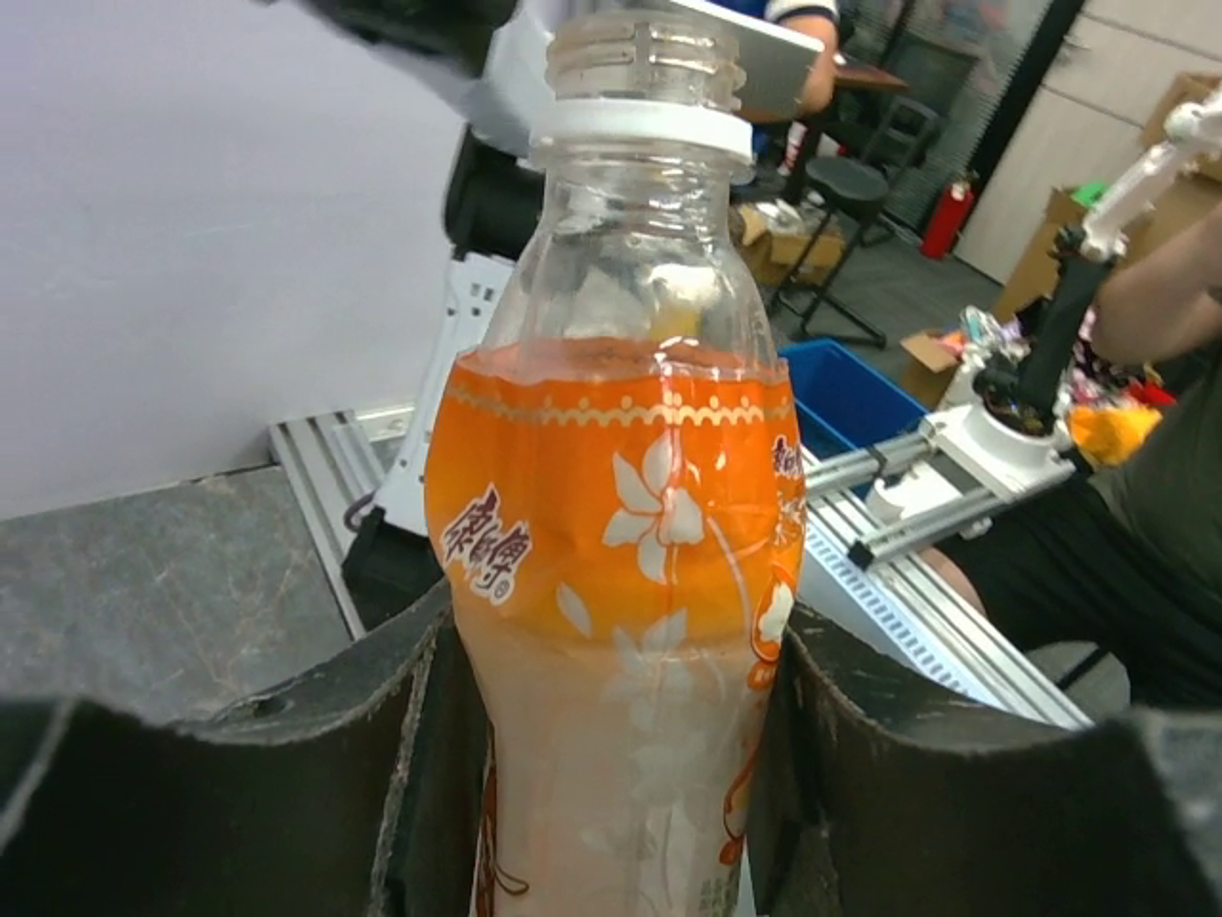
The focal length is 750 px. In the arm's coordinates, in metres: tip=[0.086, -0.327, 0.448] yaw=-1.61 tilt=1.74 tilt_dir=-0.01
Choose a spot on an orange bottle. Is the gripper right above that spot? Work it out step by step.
Orange bottle: at (617, 495)
Spot straight below the gripper: (613, 554)
Gap right in the image ≈ -0.008 m
Gap up in the image ≈ -0.041 m, ignoring height (the point only appears above the landing spot because of the viewpoint)
Image right, in the arm's axes = (cos(yaw), sin(yaw)) = (cos(-1.61), sin(-1.61)) = (-0.039, -0.999)
Image up, in the arm's axes = (-sin(yaw), cos(yaw)) = (0.999, -0.039)
Move = gap right * image right + gap up * image up = -0.008 * (-0.039, -0.999) + (-0.041) * (0.999, -0.039) = (-0.041, 0.010) m
New position = tip + move = (0.086, -0.327) + (-0.041, 0.010) = (0.045, -0.317) m
Length of the move = sqrt((-0.041)^2 + 0.010^2) = 0.042 m
Lined up (within 0.02 m)? 0.042 >= 0.02, so no
